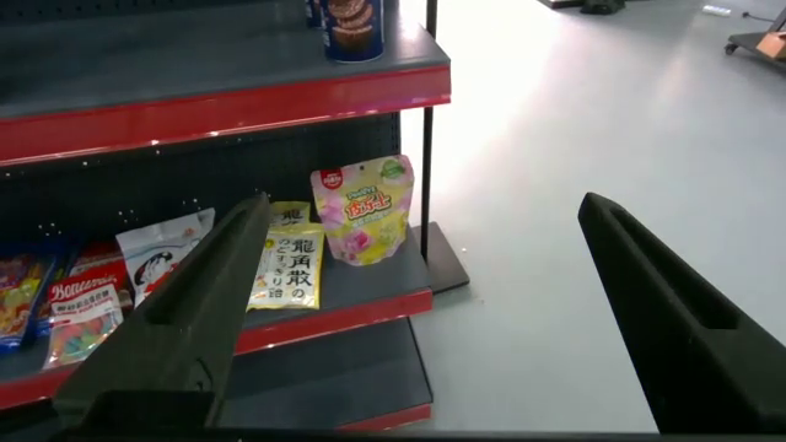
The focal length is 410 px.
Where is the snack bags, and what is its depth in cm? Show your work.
Position in the image: (362, 209)
Endpoints: (322, 222), (410, 203)
Size in pixels = √((410 − 322)² + (222 − 203)²) = 90 px
Actual size ≈ 15.6 cm
Distance from the camera = focal length × actual size ÷ size in pixels = 410 × 15.6 ÷ 90 = 71.1 cm
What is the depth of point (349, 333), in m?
1.067
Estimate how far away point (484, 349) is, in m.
1.142
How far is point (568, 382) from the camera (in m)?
1.085
